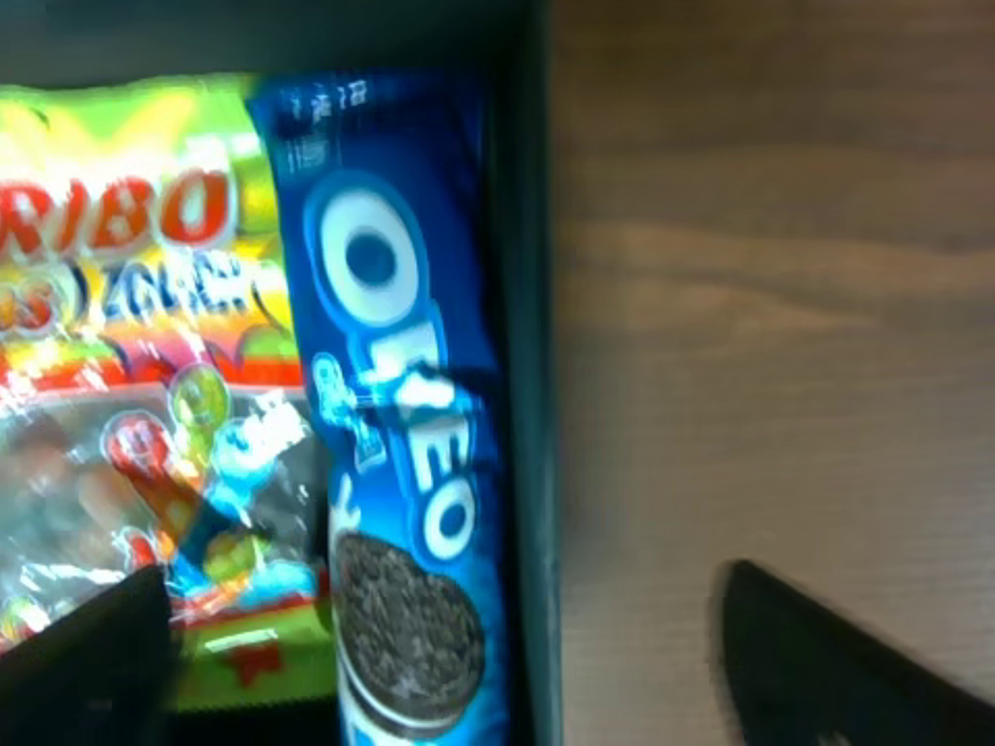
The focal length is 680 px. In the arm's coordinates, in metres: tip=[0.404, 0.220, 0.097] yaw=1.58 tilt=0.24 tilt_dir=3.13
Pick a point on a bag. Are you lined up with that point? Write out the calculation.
Bag: at (27, 374)
Where the gripper would land: (437, 478)
Offset right in the image ≈ -0.106 m
Offset up in the image ≈ 0.019 m
Image right, in the arm's axes = (cos(yaw), sin(yaw)) = (cos(1.58), sin(1.58)) = (-0.009, 1.000)
Image up, in the arm's axes = (-sin(yaw), cos(yaw)) = (-1.000, -0.009)
Move = offset right × image right + offset up × image up = -0.106 × (-0.009, 1.000) + 0.019 × (-1.000, -0.009) = (-0.018, -0.106) m
Target = tip + move = (0.404, 0.220) + (-0.018, -0.106) = (0.386, 0.114) m
Length of the move = √((-0.018)² + (-0.106)²) = 0.108 m
Lined up (within 0.02 m)? 0.108 ≥ 0.02, so no
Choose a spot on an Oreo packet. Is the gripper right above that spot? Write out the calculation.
Oreo packet: at (392, 477)
Where the gripper would land: (437, 478)
Offset right in the image ≈ -0.010 m
Offset up in the image ≈ 0.000 m
Image right, in the arm's axes = (cos(yaw), sin(yaw)) = (cos(1.58), sin(1.58)) = (-0.009, 1.000)
Image up, in the arm's axes = (-sin(yaw), cos(yaw)) = (-1.000, -0.009)
Move = offset right × image right + offset up × image up = -0.010 × (-0.009, 1.000) + 0.000 × (-1.000, -0.009) = (0.000, -0.010) m
Target = tip + move = (0.404, 0.220) + (0.000, -0.010) = (0.404, 0.210) m
Length of the move = √(0.000² + (-0.010)²) = 0.010 m
Lined up (within 0.02 m)? 0.010 < 0.02, so yes
